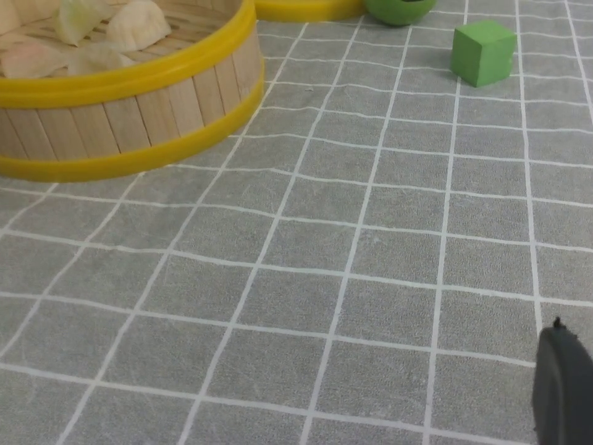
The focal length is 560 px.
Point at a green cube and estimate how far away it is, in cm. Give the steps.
Pixel: (485, 42)
Edge pixels: (452, 49), (512, 57)
Span in pixels = sqrt((512 - 452)**2 + (57 - 49)**2) = 61 px
Physical span ~ 4.6 cm
Depth = focal length * physical span / span in pixels = 560 * 4.6 / 61 = 42.2 cm
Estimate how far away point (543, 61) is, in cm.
46.7
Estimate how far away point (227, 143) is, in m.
0.382
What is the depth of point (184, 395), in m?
0.241
